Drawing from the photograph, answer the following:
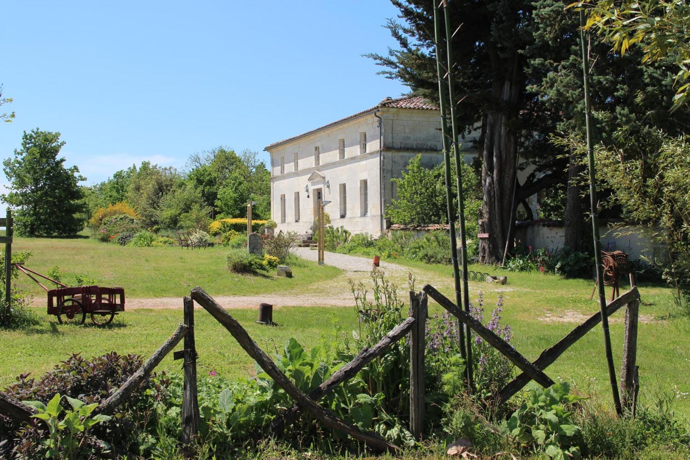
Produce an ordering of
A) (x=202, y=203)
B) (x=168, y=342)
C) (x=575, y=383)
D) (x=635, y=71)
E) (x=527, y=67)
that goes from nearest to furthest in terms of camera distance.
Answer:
1. (x=168, y=342)
2. (x=575, y=383)
3. (x=635, y=71)
4. (x=527, y=67)
5. (x=202, y=203)

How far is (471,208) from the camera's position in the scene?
24.8 metres

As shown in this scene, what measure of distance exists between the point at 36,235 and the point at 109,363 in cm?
4231

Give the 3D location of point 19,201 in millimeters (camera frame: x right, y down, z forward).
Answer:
(-23281, -2021, 40562)

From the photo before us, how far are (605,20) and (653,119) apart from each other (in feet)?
37.2

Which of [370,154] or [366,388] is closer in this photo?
[366,388]

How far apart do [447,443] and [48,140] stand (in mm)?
44854

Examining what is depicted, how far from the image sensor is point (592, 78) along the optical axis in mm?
14891

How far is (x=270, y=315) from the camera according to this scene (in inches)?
414

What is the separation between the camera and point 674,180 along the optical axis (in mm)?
10281

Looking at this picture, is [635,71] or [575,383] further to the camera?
[635,71]

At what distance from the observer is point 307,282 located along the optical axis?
17.9 meters

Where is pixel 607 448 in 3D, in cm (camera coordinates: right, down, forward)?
(188, 157, 407)

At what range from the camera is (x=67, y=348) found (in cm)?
760

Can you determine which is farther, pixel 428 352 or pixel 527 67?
pixel 527 67

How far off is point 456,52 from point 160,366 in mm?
15552

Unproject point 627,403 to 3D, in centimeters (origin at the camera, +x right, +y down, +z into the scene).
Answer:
(228, 140, 458)

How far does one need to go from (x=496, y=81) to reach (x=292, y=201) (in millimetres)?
23612

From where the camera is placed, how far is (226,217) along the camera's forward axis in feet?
167

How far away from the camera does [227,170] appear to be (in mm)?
74188

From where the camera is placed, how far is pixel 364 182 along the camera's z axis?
112 ft

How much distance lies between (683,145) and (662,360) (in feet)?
14.8

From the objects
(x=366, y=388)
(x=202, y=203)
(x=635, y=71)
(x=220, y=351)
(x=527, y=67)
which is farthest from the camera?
(x=202, y=203)
